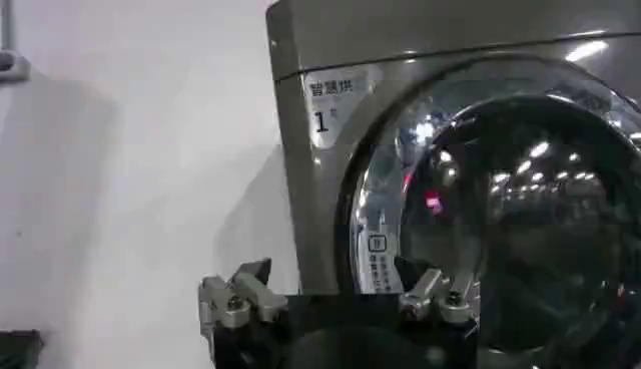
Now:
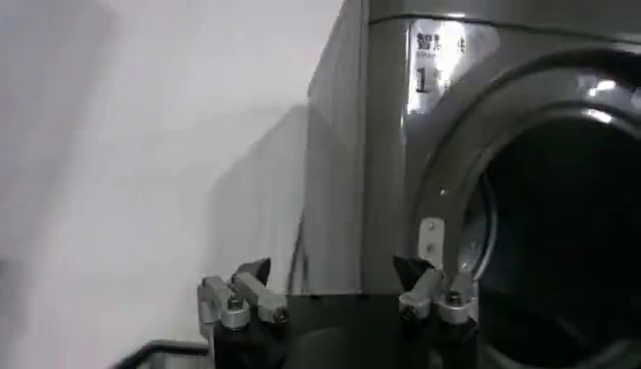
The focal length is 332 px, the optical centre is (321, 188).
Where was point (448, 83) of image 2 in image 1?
[343, 119]
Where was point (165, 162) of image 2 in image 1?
[170, 219]
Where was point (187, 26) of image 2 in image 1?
[170, 97]
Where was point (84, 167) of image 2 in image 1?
[103, 237]
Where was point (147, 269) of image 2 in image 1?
[168, 317]
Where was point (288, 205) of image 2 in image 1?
[285, 236]
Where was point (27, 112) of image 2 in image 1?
[52, 200]
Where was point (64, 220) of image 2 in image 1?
[93, 285]
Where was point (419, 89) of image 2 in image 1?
[319, 130]
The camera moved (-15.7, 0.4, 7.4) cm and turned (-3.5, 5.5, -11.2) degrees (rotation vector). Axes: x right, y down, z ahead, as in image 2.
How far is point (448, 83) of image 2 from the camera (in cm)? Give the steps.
Match in image 1: (343, 119)
Lens distortion: small
With the camera's turn undone = (343, 119) rotated by (3.5, -5.5, 11.2) degrees = (326, 101)
Parallax in x = 326 - 448 = -122 px
Pixels from centre = 326 - 321 = 5 px
Depth = (focal length × move right - pixels from centre × move ahead) / parallax = (332 × (-15.7) - 5 × 7.4) / (-122) = (-5212.4 - 37) / (-122) = -5249.4 / (-122) = 43.0 cm
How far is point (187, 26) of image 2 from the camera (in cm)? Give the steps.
Match in image 1: (170, 97)
Lens distortion: small
With the camera's turn undone = (170, 97) rotated by (3.5, -5.5, 11.2) degrees = (151, 37)
Parallax in x = 151 - 187 = -36 px
Pixels from centre = 151 - 321 = -170 px
Depth = (focal length × move right - pixels from centre × move ahead) / parallax = (332 × (-15.7) - (-170) × 7.4) / (-36) = (-5212.4 - (-1258)) / (-36) = -3954.4 / (-36) = 109.8 cm
